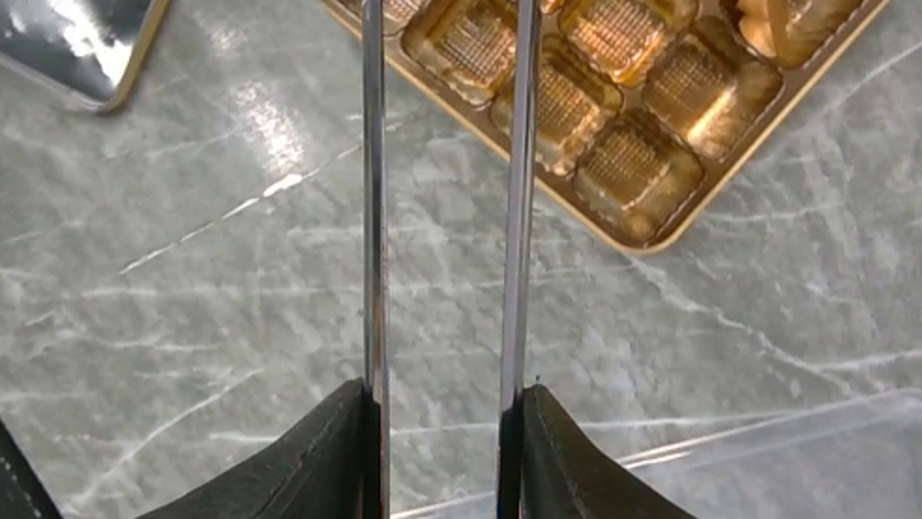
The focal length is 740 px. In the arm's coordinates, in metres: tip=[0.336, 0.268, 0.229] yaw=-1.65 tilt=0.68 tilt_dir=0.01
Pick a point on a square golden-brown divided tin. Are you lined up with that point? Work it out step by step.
Square golden-brown divided tin: pixel (656, 96)
Spot straight below the gripper: (493, 256)
Error right in the image ≈ 0.072 m
Error up in the image ≈ 0.074 m
Image right, in the arm's axes = (cos(yaw), sin(yaw)) = (cos(-1.65), sin(-1.65)) = (-0.079, -0.997)
Image up, in the arm's axes = (-sin(yaw), cos(yaw)) = (0.997, -0.079)
Move = error right × image right + error up × image up = 0.072 × (-0.079, -0.997) + 0.074 × (0.997, -0.079) = (0.068, -0.078) m
New position = tip + move = (0.336, 0.268) + (0.068, -0.078) = (0.404, 0.190) m
Distance to move = √(0.068² + (-0.078)²) = 0.103 m
Lined up (within 0.02 m)? 0.103 ≥ 0.02, so no
